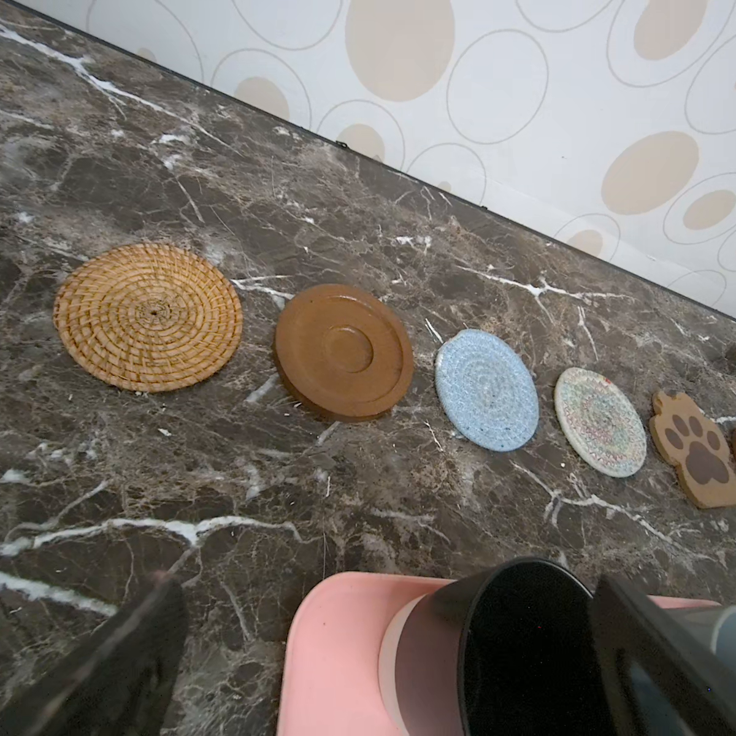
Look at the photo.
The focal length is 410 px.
- fingertips to the black mug at (450, 691), full move in tool frame pls
- Right 2.3 centimetres, down 8.3 centimetres, forward 2.6 centimetres.
- Determine whether the gripper is lined up with the blue round at (487, 392) to a tolerance of 5 centimetres. Write 1 for yes and 0 for no.
- 0
- Looking down the gripper's axis, how far ahead of the tips is the blue round at (487, 392)?
- Around 24.7 centimetres.
- How far does the arm still need to advance before the fingertips are even with the rattan disc at (147, 308)?
- Around 19.8 centimetres.
